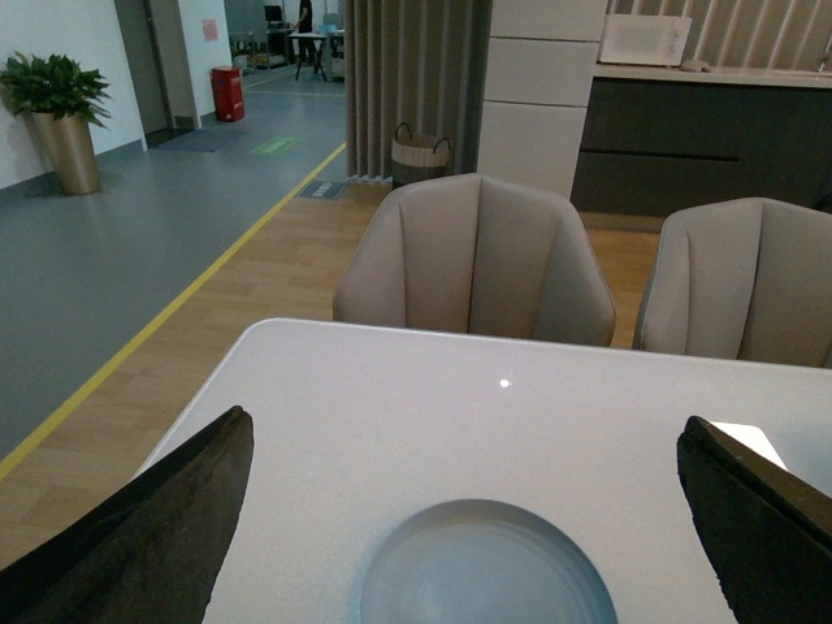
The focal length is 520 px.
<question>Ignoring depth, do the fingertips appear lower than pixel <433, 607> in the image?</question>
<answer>No</answer>
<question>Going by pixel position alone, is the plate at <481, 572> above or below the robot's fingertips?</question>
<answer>Below</answer>
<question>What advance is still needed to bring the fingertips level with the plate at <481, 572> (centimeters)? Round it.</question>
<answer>Roughly 20 cm</answer>
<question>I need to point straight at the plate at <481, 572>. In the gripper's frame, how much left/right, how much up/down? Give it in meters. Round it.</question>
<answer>Right 0.05 m / down 0.35 m</answer>
